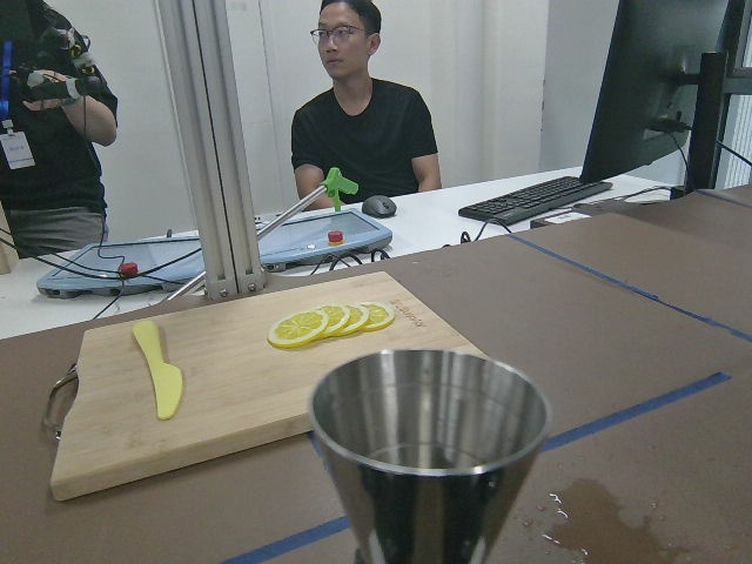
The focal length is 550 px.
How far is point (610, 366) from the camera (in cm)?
47.0
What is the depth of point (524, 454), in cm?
10.5
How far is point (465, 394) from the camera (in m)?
0.137
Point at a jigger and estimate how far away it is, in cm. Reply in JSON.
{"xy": [431, 435], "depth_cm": 14.0}
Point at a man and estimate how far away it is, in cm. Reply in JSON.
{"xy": [367, 128], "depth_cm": 174.7}
